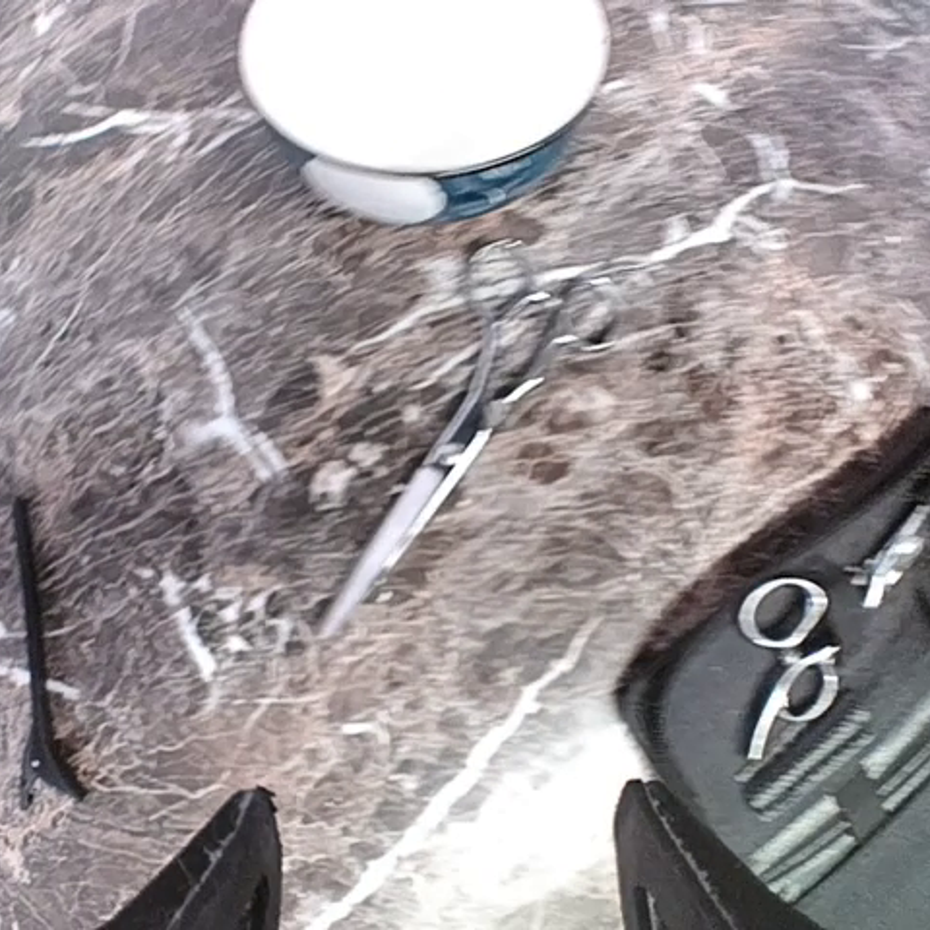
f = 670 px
The arm must reach the scissors at pixel (483, 415), starting from the black textured stick at pixel (45, 764); which direction across the image is that, right or left? -> right
Would sliding the black textured stick at pixel (45, 764) a little leftward in the image bring it nearer to the scissors at pixel (483, 415)? -> no
